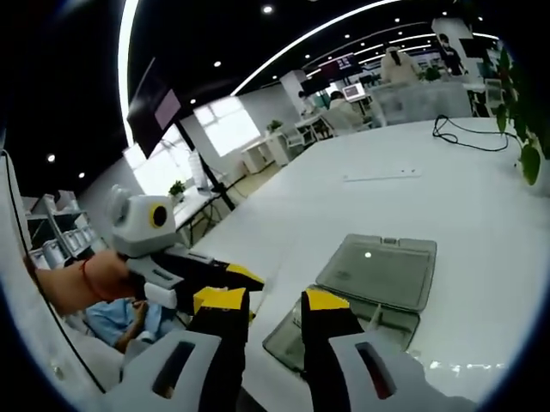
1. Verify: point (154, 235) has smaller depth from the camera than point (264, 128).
Yes
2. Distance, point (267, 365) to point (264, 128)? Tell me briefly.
Approximately 6.070 metres.
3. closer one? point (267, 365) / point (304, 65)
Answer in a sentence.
It looks like point (267, 365) is nearer.
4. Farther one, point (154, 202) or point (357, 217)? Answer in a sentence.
Point (357, 217) is the more distant one.
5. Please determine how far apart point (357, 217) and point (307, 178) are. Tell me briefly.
Roughly 0.367 metres.
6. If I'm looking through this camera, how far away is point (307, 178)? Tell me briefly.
Depth: 0.710 metres.
